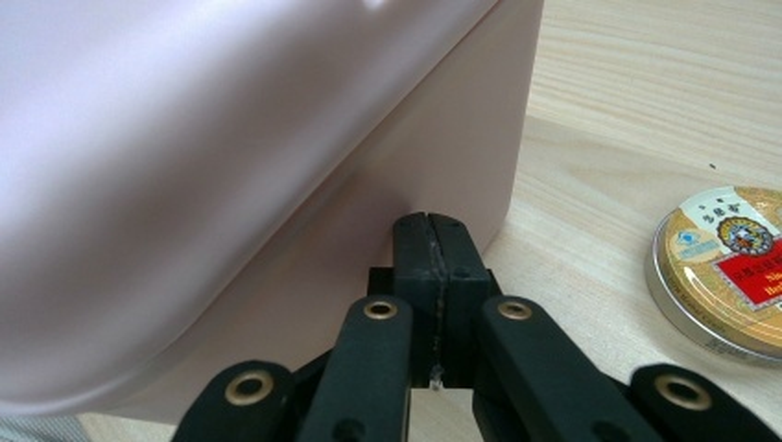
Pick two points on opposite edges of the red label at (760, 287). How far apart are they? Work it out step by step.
Actual size: about 1.8 cm
Edge pixels: (749, 256), (767, 304)
Apparent size = sqrt((767 - 749)^2 + (304 - 256)^2) = 51 px
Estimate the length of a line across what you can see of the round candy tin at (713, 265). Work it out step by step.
Actual size: about 6.5 cm
Edge pixels: (713, 190), (713, 348)
Apparent size = 348 - 190 = 158 px
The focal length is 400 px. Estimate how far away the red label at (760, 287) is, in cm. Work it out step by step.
Depth = focal length * actual size / apparent size = 400 * 1.8 / 51 = 14.1 cm
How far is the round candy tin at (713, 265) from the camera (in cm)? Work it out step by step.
Depth = focal length * actual size / apparent size = 400 * 6.5 / 158 = 16.5 cm
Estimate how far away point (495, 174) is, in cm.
15.0
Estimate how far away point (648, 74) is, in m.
0.245
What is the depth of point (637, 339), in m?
0.163
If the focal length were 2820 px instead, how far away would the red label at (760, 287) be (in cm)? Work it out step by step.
Depth = focal length * actual size / apparent size = 2820 * 1.8 / 51 = 99.5 cm
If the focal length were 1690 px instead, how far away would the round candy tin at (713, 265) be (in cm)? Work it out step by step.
Depth = focal length * actual size / apparent size = 1690 * 6.5 / 158 = 69.5 cm
